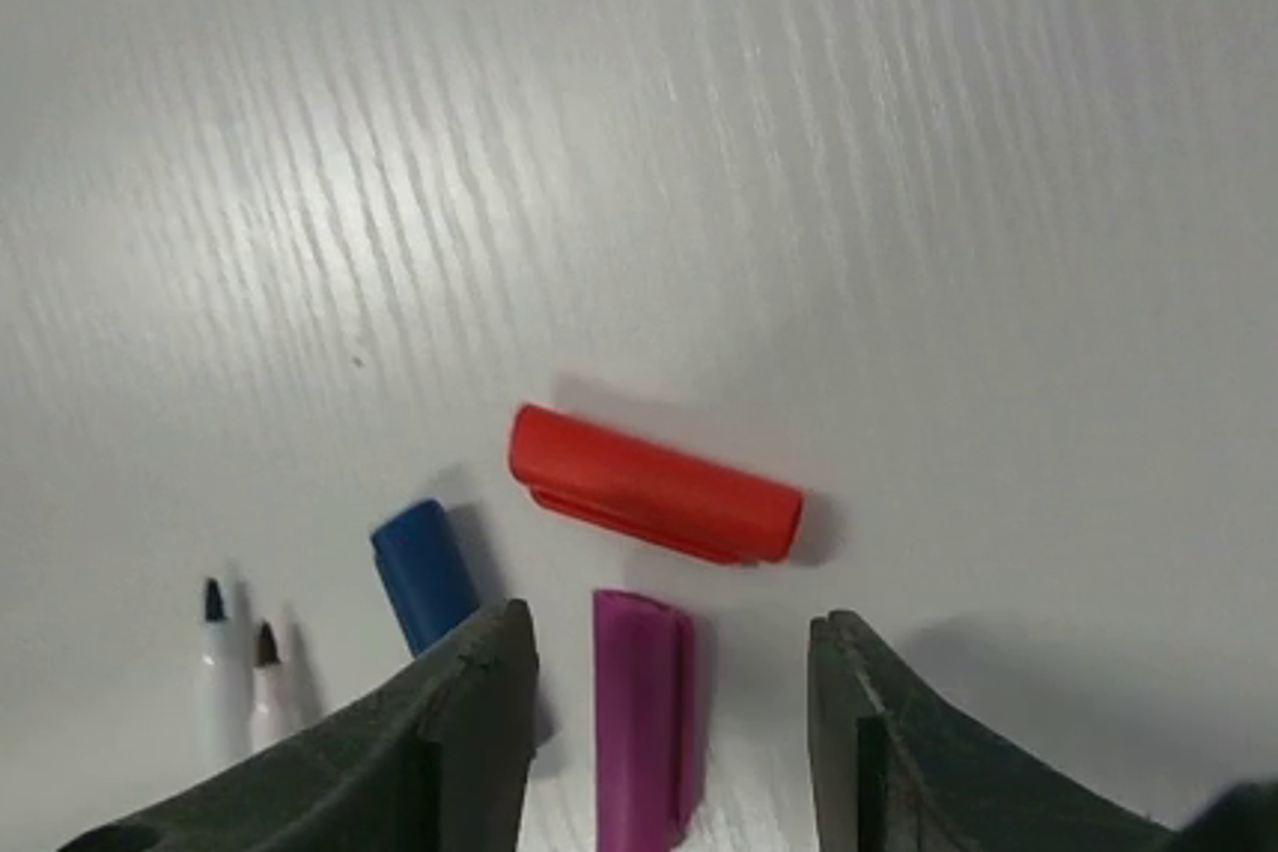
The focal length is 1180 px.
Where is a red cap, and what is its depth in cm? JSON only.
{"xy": [612, 481], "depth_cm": 16.2}
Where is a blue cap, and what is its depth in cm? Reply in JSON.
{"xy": [418, 558], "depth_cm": 17.2}
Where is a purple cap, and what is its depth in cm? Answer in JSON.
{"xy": [650, 758], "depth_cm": 16.7}
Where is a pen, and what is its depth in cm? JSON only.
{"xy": [272, 713], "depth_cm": 19.0}
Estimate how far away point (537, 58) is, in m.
0.17
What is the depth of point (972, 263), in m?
0.16
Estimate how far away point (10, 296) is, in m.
0.19
